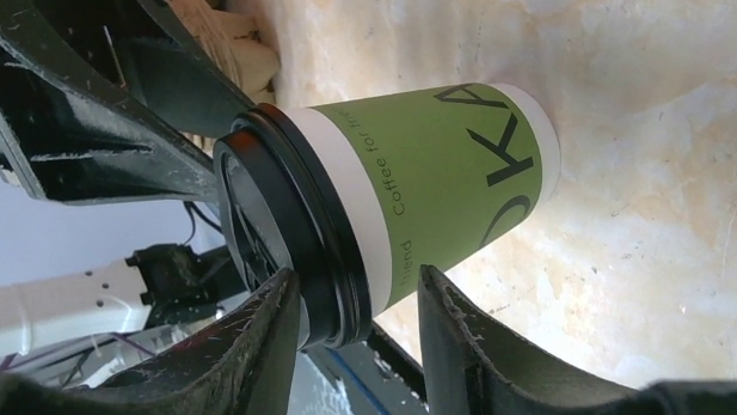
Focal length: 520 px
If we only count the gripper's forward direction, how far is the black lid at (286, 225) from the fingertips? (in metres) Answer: 0.011 m forward.
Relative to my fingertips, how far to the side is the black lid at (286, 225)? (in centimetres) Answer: Roughly 2.1 cm left.
